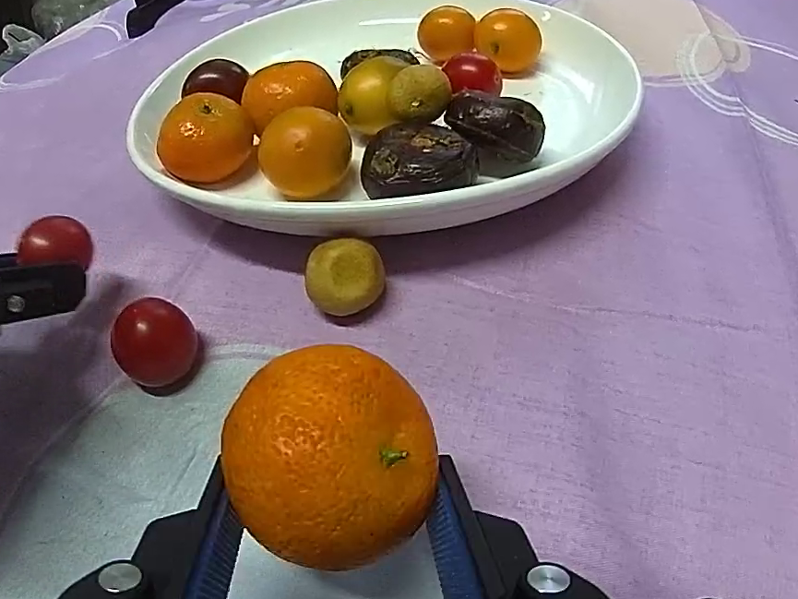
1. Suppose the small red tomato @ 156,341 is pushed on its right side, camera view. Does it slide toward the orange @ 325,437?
no
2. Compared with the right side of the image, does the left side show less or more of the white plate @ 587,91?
less
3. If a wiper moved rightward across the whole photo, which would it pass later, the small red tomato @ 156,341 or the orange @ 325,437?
the orange
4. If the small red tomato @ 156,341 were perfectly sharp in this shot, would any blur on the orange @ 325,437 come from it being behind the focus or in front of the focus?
in front of the focus
